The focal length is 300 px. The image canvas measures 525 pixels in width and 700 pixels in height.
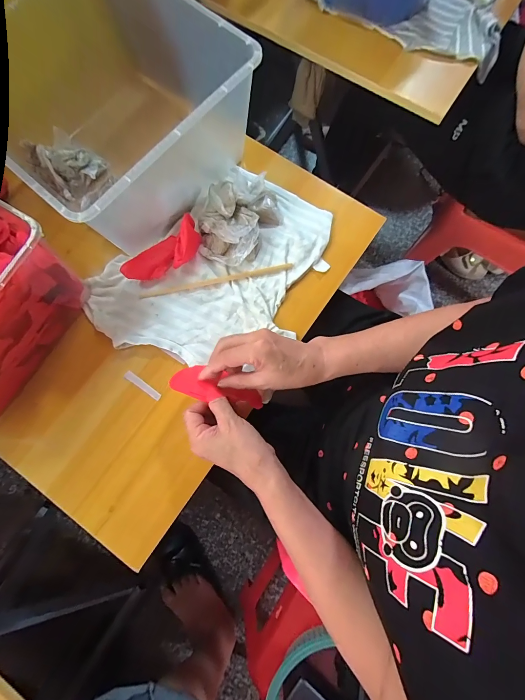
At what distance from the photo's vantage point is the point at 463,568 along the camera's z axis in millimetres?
170

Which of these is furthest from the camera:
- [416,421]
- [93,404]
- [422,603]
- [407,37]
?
[407,37]

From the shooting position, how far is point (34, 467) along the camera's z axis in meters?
0.394

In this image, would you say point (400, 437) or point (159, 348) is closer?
point (400, 437)

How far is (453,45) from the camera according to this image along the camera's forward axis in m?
0.463

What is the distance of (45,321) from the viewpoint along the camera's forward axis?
384 mm

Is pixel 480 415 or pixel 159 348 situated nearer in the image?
pixel 480 415

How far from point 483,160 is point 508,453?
0.557m

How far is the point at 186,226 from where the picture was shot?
1.386 ft

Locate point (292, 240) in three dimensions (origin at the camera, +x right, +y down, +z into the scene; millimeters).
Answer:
(44, -163, 453)

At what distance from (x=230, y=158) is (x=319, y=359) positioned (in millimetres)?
364

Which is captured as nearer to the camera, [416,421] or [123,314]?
[416,421]

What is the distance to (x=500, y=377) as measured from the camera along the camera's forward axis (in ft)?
0.687

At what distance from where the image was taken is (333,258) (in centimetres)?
45.7

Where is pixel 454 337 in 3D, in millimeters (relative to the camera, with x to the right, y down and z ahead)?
(174, -11, 275)

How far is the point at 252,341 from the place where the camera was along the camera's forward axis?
1.084 ft

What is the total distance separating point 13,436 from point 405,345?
51.9cm

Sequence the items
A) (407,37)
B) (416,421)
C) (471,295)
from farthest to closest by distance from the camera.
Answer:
(471,295) → (407,37) → (416,421)

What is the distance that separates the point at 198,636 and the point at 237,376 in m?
0.748

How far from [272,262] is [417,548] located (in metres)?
0.376

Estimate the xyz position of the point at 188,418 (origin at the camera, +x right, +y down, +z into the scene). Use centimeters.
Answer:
(-8.4, 7.7, 34.4)

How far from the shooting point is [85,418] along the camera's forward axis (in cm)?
41.3

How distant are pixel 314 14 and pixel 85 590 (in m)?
1.211
